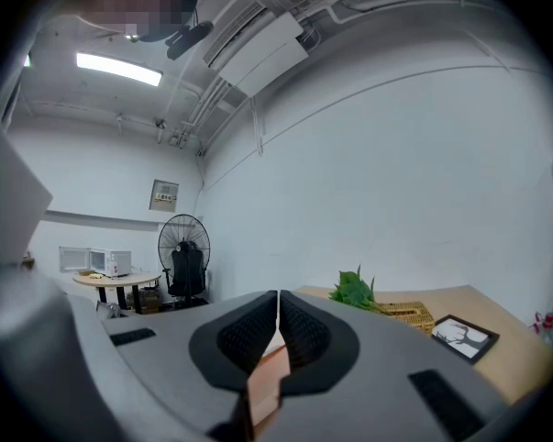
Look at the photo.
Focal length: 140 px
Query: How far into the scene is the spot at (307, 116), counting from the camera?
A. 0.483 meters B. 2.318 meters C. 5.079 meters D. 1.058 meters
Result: D.
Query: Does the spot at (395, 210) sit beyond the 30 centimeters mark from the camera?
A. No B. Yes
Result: B.
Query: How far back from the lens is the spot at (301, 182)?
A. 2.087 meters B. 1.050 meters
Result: B.
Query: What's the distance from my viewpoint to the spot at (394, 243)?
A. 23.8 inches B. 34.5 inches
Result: A.
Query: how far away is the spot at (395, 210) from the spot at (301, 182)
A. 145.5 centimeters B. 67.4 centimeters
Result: B.
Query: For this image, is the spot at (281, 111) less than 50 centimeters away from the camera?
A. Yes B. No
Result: B.
